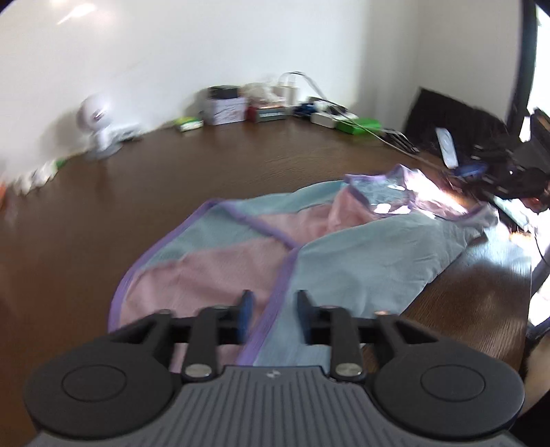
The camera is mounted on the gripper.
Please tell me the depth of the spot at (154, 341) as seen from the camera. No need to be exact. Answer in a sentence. The camera sees the spot at (154, 341) at a depth of 7 centimetres.
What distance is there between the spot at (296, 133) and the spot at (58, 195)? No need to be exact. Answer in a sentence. The segment joining the spot at (296, 133) and the spot at (58, 195) has a length of 54 centimetres.
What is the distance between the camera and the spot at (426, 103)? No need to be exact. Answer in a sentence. The depth of the spot at (426, 103) is 84 centimetres.
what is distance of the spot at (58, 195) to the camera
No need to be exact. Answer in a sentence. As far as I can tell, the spot at (58, 195) is 35 centimetres from the camera.
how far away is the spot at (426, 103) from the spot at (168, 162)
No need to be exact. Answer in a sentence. The direct distance between the spot at (168, 162) and the spot at (426, 103) works out to 102 centimetres.
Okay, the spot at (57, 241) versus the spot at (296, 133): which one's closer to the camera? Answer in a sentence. Of the two, the spot at (57, 241) and the spot at (296, 133), the one nearest the camera is the spot at (57, 241).
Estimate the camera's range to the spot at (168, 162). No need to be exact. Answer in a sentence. In this image, the depth of the spot at (168, 162) is roughly 44 centimetres.
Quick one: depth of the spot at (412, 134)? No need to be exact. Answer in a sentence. Seen from the camera, the spot at (412, 134) lies at a depth of 89 centimetres.
